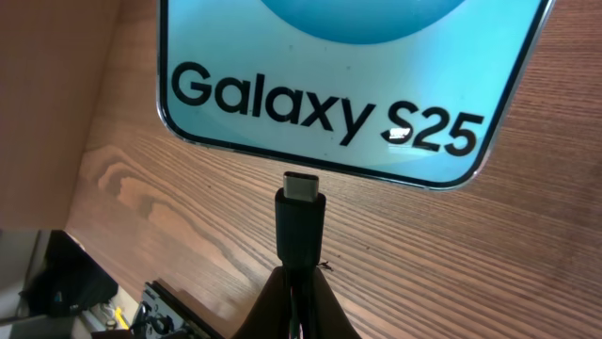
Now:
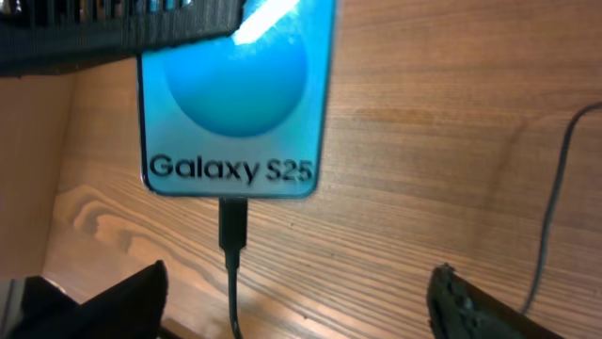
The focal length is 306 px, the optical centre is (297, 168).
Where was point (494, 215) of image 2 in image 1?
[575, 227]
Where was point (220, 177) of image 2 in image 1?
[294, 122]
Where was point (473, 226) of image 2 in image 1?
[545, 237]
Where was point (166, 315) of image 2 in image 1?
[180, 287]
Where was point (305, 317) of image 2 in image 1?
hidden
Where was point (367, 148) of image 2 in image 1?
hidden
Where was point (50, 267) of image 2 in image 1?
[72, 223]
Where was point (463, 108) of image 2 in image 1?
[550, 98]
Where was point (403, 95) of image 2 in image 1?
hidden
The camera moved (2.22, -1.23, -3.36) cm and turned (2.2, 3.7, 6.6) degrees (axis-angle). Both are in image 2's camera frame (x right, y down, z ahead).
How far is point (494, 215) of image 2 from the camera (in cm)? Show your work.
In image 1: (575, 227)
Lens distortion: small
Corrected for the turn = (575, 227) rotated by (-2.2, -3.7, -6.6) degrees = (548, 206)
Parallax in x = 548 - 494 = 54 px
Pixels from centre = 548 - 297 = 251 px
Depth = (focal length × move right - pixels from centre × move ahead) / parallax = (306 × 2.22 - 251 × (-3.36)) / 54 = (679.32 - (-843.36)) / 54 = 1522.68 / 54 = 28.2 cm
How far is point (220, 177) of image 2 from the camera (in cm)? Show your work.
In image 1: (294, 122)
Lens distortion: small
Corrected for the turn = (294, 122) rotated by (-2.2, -3.7, -6.6) degrees = (270, 136)
Parallax in x = 270 - 220 = 50 px
Pixels from centre = 270 - 297 = -27 px
Depth = (focal length × move right - pixels from centre × move ahead) / parallax = (306 × 2.22 - (-27) × (-3.36)) / 50 = (679.32 - 90.72) / 50 = 588.6 / 50 = 11.8 cm
